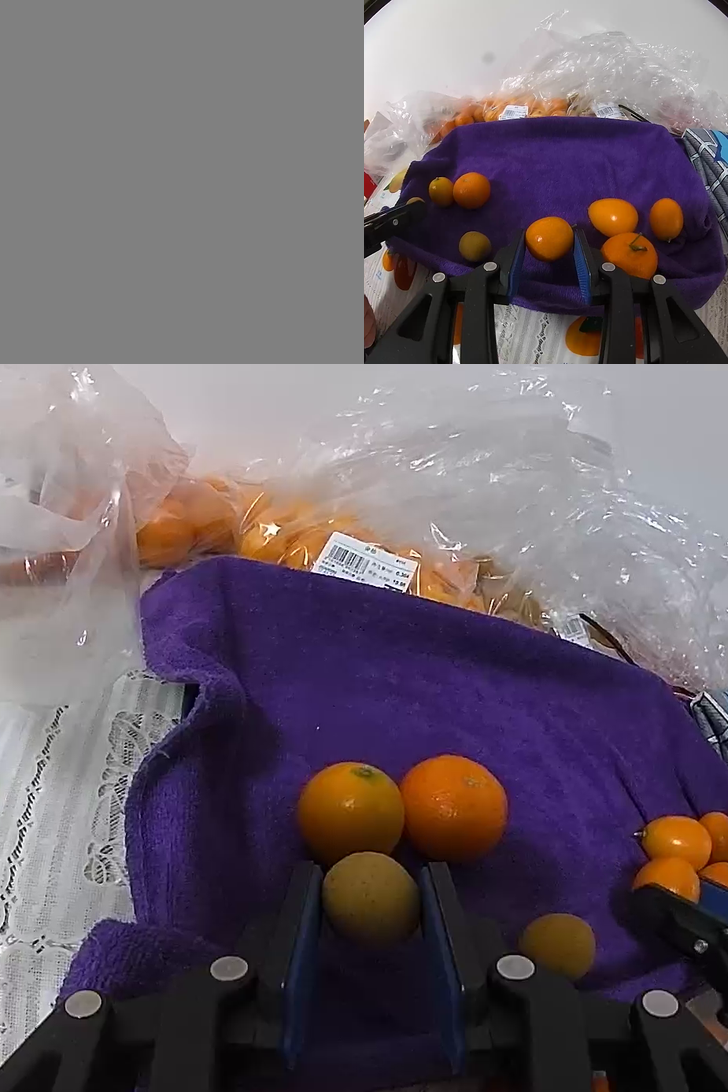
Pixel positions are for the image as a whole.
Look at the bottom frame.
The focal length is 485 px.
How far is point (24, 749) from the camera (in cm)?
14.4
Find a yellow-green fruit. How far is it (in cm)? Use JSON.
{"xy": [370, 897], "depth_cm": 10.9}
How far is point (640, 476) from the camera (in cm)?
35.0
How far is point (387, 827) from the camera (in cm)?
14.7
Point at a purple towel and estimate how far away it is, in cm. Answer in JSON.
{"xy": [416, 696], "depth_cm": 24.1}
